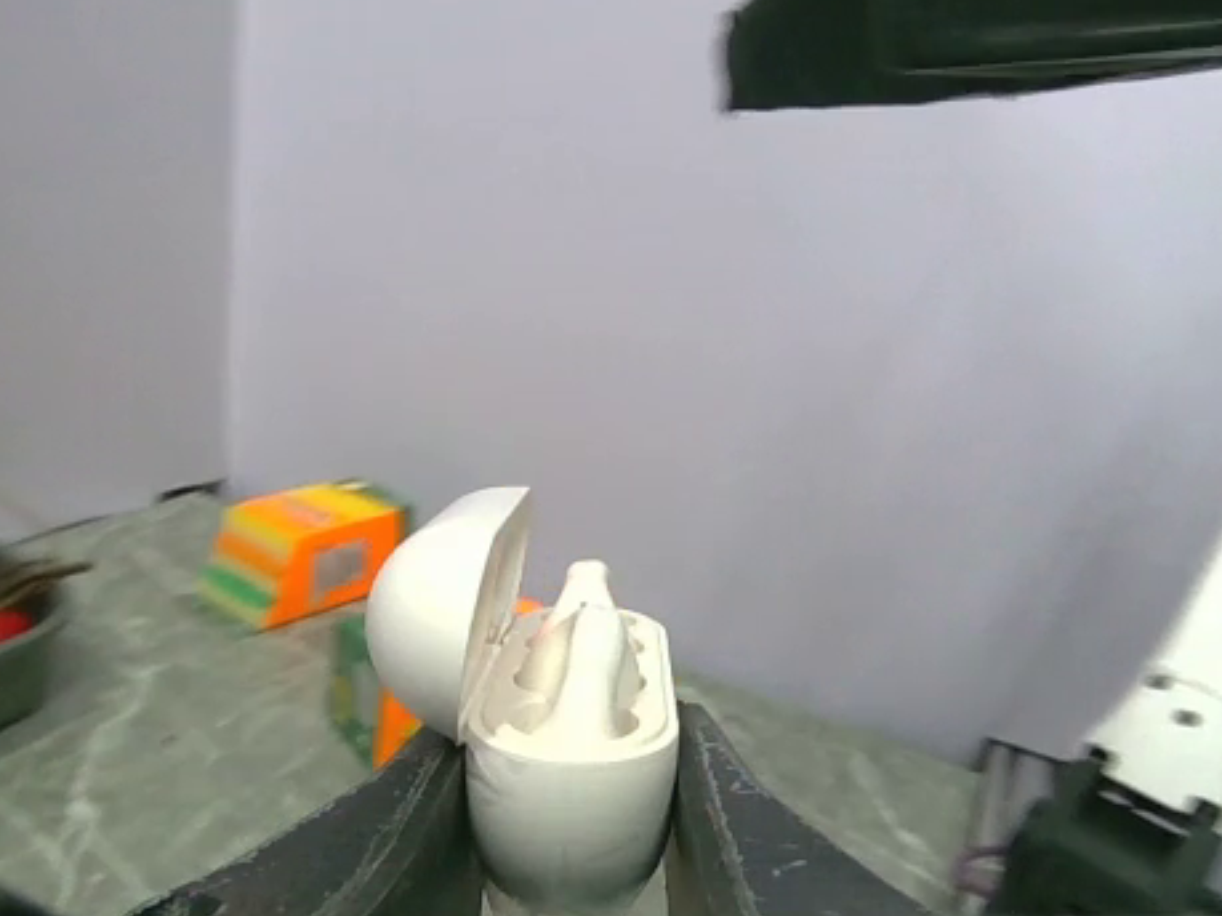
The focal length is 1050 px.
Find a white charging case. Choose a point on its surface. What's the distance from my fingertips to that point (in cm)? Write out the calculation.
Where the fingertips would meet: at (583, 722), depth: about 14.9 cm
White charging case: at (555, 696), depth: about 11.4 cm
Forward = object depth - fingertip depth = 11.4 - 14.9 = -3.5 cm
Right of the fingertips: about -0.2 cm
Down from the fingertips: about -0.7 cm
Straight-line distance = sqrt(forward^2 + right^2 + down^2) = sqrt((-3.5)^2 + (-0.2)^2 + (-0.7)^2) = 3.6 cm
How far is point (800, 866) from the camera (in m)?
0.088
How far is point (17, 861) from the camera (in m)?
0.495
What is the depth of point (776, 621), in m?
0.802
